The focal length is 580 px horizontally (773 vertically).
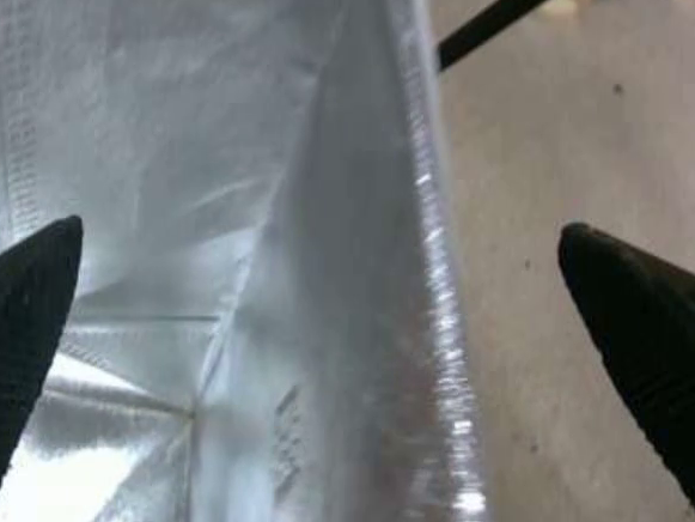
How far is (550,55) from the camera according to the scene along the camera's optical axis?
631 mm

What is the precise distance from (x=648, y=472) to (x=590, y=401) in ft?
0.167

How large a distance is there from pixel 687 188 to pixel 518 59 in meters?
0.192

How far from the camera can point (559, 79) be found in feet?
2.033

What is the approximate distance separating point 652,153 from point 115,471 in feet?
1.849

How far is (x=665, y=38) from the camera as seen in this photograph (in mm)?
745

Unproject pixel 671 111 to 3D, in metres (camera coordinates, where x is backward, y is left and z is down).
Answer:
(-0.676, -0.349, -0.123)

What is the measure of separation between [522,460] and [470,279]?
0.340ft

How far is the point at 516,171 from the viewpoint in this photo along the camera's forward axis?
0.535 m

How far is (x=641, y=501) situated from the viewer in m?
0.436

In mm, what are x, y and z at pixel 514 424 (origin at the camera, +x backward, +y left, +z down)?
(-419, -111, 82)

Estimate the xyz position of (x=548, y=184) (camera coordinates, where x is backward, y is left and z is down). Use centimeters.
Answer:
(-54.3, -17.6, -5.2)

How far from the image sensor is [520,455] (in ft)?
1.347

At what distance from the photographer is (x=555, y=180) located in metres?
0.551

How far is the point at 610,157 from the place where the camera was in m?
0.599

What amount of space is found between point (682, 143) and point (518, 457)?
0.396m

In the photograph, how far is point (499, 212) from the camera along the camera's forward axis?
50.3 centimetres

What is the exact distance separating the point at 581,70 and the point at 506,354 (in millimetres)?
314
